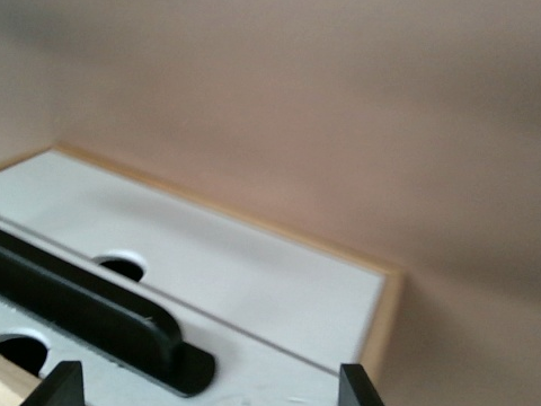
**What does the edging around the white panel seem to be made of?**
It seems to be made of light-coloured wood.

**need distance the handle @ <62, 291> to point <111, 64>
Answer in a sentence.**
As the crow flies, the handle @ <62, 291> to point <111, 64> is 19.2 centimetres.

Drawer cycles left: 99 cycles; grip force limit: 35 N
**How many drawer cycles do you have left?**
99 cycles

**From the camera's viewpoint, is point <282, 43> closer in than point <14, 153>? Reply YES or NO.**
YES

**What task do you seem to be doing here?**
Possibly reaching for a black handle

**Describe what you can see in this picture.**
A blurry, tilted view shows a white panelled piece with wood-coloured edges, round holes and a long black handle, against a plain pinkish-beige wall, with dark gripper tips at the bottom edge.

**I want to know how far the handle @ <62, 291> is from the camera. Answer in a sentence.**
The handle @ <62, 291> lies at roughly 23.0 centimetres from the camera.

